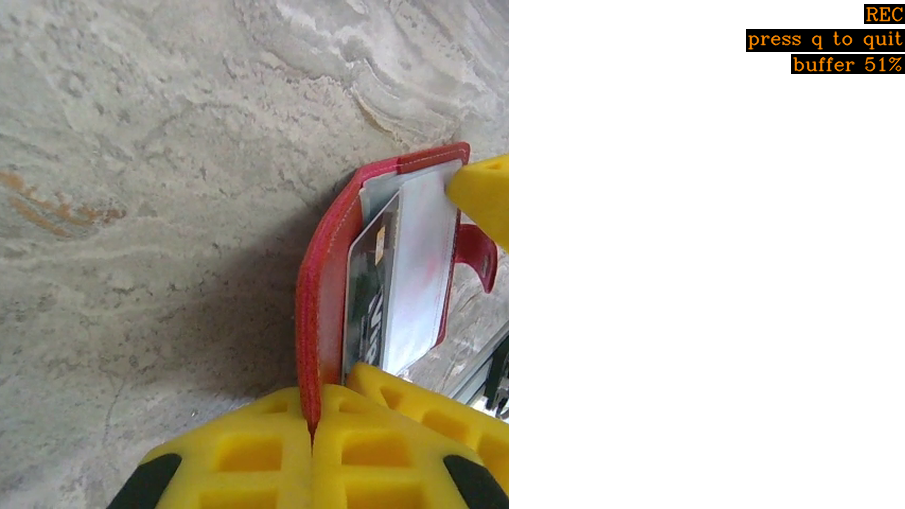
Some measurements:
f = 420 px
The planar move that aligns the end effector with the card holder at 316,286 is zero centimetres to the right and three centimetres up.
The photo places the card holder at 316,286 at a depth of eight centimetres.
